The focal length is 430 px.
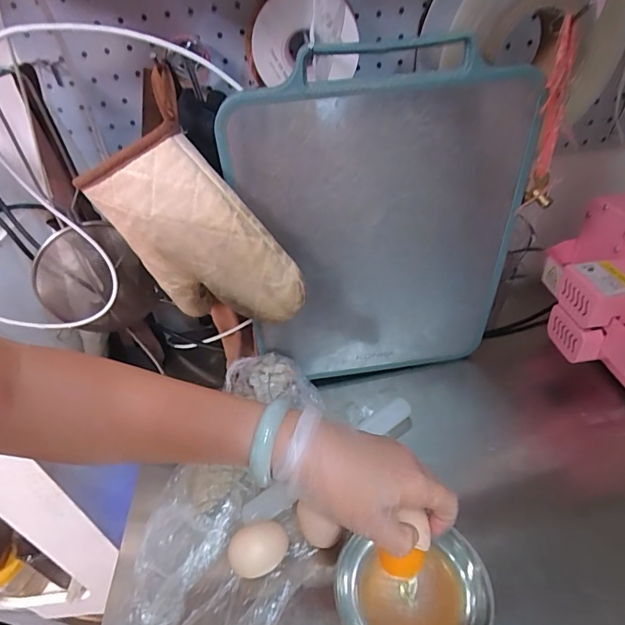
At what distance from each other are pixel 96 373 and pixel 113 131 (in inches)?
14.23

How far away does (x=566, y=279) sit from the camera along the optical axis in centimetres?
47.8

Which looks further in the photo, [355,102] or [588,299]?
[588,299]

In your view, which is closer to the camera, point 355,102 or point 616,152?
point 355,102

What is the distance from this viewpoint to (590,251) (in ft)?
1.711

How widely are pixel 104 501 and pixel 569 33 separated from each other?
2.560ft

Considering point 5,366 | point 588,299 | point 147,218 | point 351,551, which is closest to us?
point 5,366

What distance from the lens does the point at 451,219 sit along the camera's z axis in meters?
0.420

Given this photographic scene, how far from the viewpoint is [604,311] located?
44.1 centimetres

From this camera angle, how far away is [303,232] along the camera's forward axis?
0.426 m

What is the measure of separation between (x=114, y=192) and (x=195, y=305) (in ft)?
0.457

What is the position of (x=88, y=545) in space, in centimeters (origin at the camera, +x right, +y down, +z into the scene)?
(-33.5, 34.9, 64.2)

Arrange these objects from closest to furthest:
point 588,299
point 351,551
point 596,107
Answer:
point 351,551 < point 588,299 < point 596,107

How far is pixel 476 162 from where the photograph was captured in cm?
39.2

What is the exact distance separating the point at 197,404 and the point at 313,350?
252 mm

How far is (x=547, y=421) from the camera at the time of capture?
57.2 cm

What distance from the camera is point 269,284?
38.6cm

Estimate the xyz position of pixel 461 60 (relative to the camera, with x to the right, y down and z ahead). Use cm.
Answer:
(11.7, -19.7, 33.7)

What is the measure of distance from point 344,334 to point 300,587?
26.7cm

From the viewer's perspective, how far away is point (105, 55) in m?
0.478

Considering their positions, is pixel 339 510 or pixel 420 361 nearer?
pixel 339 510

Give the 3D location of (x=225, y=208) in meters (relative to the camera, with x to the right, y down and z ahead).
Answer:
(-0.074, -0.088, 0.362)

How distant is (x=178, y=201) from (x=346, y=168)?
5.92 inches
